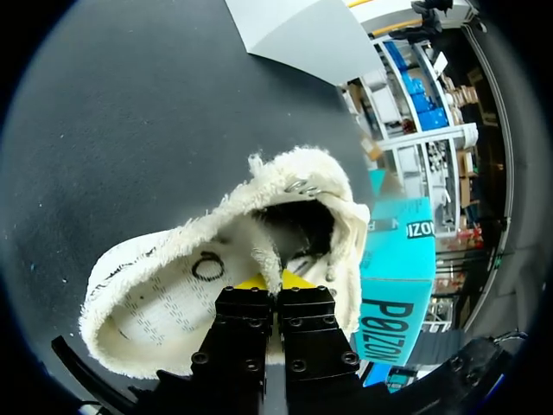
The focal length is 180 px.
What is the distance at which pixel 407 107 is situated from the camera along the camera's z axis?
4.728 feet

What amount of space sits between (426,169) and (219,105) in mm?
2163

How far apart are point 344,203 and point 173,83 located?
6.57 inches

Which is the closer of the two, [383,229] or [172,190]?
[172,190]

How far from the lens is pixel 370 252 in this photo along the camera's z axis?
0.956ft

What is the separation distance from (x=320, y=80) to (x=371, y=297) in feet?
1.399

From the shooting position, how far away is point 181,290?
10.3cm

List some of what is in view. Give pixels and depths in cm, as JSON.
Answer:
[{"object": "white fleecy shoe", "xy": [217, 269], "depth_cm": 12.4}]

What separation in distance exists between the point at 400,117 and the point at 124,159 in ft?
6.921

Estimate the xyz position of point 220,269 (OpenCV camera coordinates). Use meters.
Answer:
(-0.042, 0.048, 0.126)

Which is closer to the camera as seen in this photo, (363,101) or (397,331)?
(397,331)

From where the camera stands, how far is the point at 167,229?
109mm

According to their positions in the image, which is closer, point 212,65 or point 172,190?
point 172,190

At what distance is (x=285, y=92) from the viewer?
0.221 m

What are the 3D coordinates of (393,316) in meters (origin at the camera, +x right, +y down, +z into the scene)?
(0.206, 0.197, 0.228)

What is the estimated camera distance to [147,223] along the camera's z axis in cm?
10.0

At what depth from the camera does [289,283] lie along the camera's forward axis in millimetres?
99

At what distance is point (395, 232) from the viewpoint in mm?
303
